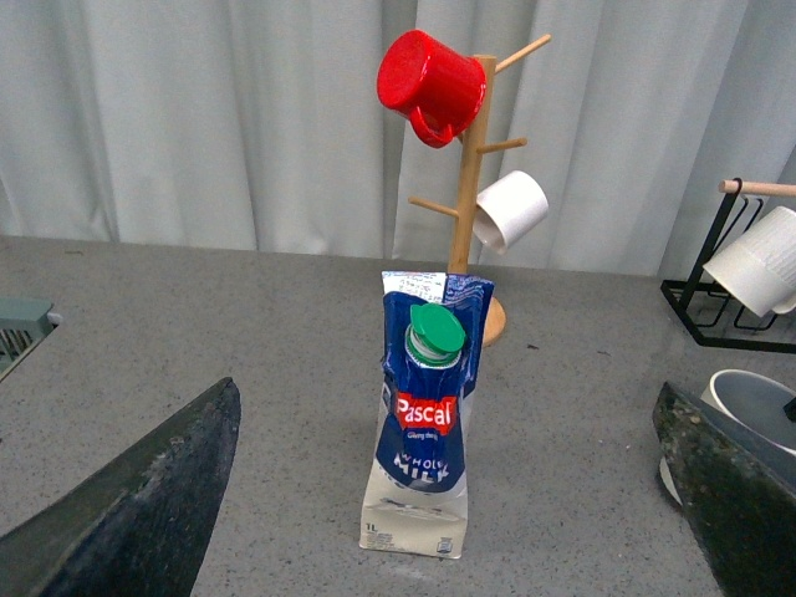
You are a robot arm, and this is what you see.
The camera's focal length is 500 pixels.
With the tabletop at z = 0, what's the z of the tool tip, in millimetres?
274

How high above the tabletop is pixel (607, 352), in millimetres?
0

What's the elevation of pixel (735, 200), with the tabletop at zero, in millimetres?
155

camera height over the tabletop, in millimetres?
349

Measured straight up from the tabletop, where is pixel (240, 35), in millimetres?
276

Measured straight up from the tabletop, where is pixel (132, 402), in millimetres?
0

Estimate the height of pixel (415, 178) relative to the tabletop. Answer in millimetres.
128

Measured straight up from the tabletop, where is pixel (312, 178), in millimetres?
111

